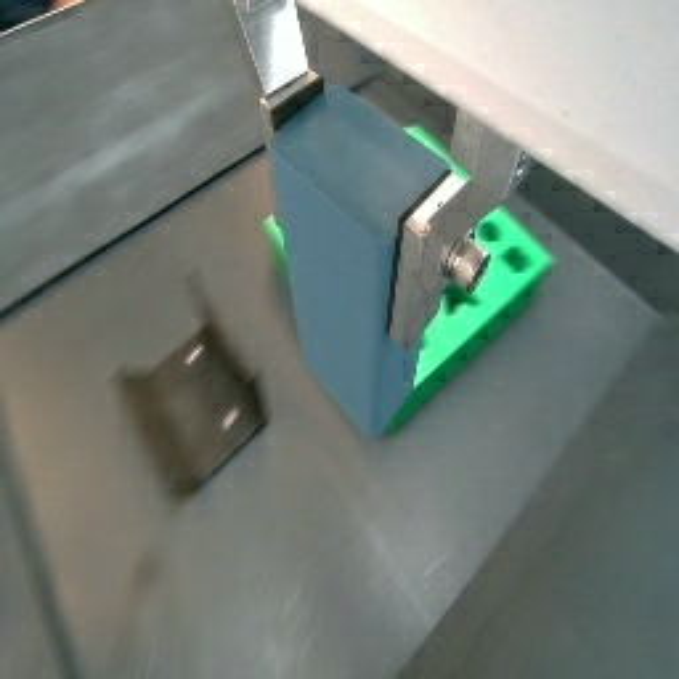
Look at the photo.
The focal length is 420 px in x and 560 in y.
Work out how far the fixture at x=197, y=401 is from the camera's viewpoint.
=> 436 millimetres
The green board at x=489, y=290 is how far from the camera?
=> 435 millimetres
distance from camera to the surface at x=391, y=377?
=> 166 millimetres
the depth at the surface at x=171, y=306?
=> 497 millimetres
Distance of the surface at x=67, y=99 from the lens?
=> 517 millimetres
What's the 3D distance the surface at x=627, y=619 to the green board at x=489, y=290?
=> 244 millimetres
